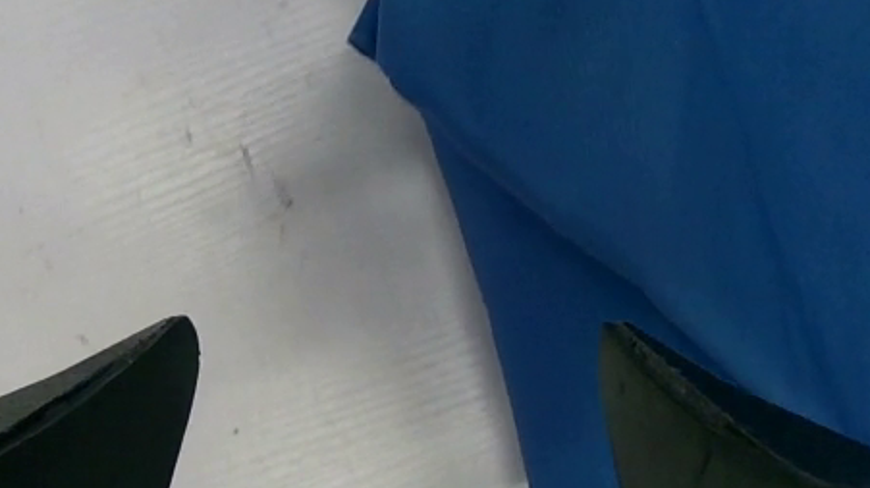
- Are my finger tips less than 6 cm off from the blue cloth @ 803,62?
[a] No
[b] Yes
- [a] No
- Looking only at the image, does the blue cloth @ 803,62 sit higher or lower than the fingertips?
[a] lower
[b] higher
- [b] higher
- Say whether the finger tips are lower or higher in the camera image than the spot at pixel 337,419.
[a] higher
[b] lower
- [a] higher
